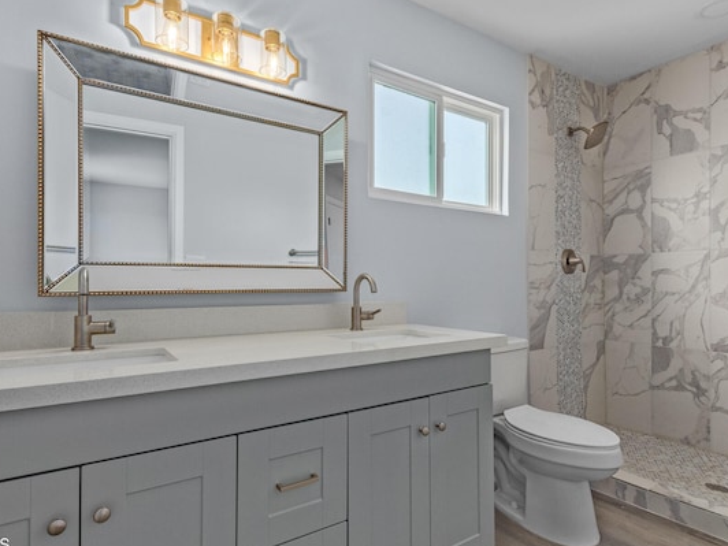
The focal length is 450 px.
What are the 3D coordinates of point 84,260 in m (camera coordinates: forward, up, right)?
(1.38, 0.04, -0.88)

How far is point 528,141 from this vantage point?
2.70 meters

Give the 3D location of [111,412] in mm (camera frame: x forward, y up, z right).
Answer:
(916, -292, -529)

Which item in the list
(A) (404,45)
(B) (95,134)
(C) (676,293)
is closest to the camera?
(B) (95,134)

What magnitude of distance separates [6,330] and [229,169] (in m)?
0.87

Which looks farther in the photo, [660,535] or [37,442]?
[660,535]

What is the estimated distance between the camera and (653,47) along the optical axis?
2698 mm

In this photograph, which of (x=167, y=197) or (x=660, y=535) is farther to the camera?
(x=660, y=535)

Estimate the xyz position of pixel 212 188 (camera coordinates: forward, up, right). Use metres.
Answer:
(1.63, 0.31, -0.56)

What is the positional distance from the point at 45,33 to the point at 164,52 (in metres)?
0.34

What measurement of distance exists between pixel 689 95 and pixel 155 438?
341 centimetres

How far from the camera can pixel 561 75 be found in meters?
2.95

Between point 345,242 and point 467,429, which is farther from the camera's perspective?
point 345,242

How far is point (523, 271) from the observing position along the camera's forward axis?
2.67 m

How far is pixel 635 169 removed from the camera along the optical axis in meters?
3.08

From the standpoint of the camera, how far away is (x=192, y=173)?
1.58 m

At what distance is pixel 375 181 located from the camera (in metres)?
2.15

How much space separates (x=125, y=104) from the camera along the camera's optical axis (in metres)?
1.45

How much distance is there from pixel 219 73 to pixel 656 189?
9.11ft

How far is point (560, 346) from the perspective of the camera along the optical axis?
2.87m

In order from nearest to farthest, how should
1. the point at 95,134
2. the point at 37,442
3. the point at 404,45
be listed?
1. the point at 37,442
2. the point at 95,134
3. the point at 404,45

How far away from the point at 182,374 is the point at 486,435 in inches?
43.9

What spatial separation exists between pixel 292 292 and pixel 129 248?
62 cm
